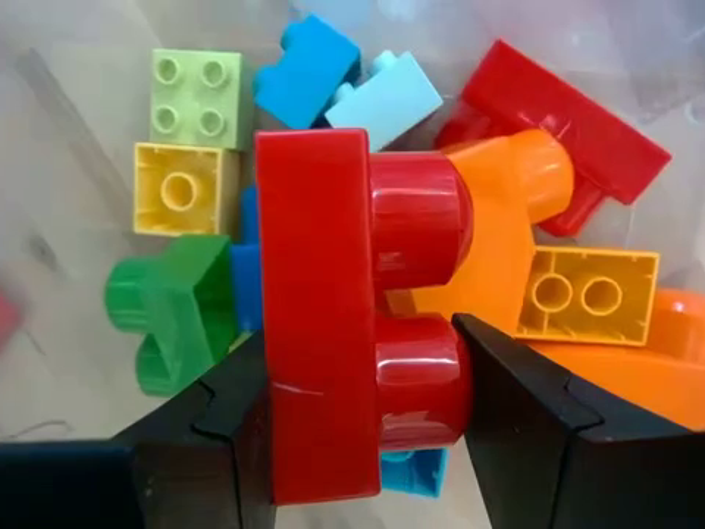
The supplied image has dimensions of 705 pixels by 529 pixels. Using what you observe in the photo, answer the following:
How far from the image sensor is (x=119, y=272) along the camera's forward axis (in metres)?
0.152

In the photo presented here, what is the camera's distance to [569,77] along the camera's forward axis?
0.177 m

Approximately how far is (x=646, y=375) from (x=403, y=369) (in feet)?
0.378

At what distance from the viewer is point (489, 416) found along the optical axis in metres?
0.083

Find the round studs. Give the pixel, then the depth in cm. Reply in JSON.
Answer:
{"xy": [431, 404], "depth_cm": 8.6}

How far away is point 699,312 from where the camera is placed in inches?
6.37

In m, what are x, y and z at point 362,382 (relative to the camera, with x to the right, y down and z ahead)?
(0.001, 0.020, 0.079)

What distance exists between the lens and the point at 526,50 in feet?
0.578

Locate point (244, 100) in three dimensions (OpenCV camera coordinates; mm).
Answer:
(-38, -57, 165)

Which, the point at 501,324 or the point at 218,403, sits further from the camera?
the point at 501,324

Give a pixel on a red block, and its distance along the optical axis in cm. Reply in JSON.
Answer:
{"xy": [335, 307], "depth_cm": 7.8}

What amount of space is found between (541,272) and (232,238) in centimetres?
10.9

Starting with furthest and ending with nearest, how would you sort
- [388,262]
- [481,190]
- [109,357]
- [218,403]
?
1. [109,357]
2. [481,190]
3. [388,262]
4. [218,403]

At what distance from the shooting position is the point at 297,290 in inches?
3.03

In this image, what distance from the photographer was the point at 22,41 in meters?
0.182

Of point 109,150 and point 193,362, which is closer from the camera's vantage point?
point 193,362

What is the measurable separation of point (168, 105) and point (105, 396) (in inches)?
5.05

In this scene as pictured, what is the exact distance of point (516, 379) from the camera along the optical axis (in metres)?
0.074
